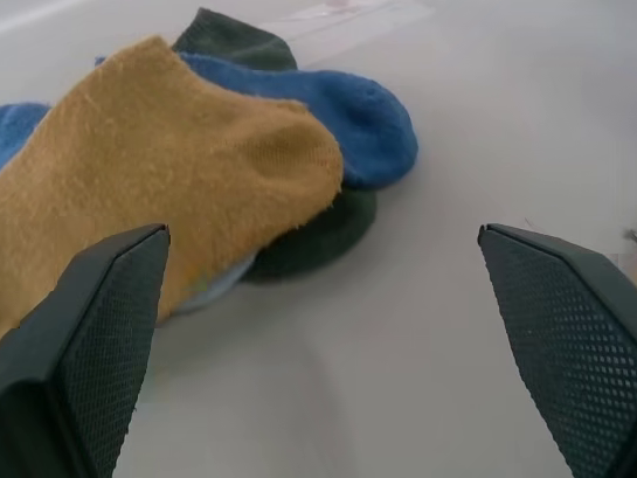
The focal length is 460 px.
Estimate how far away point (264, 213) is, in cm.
14.7
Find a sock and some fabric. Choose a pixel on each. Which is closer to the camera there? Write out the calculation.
Sock: pixel (215, 34), depth ≈ 25.0 cm
Fabric: pixel (147, 144), depth ≈ 14.7 cm
Depths: 14.7 < 25.0
Closer: fabric
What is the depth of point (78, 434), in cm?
6.0
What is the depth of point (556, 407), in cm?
7.5
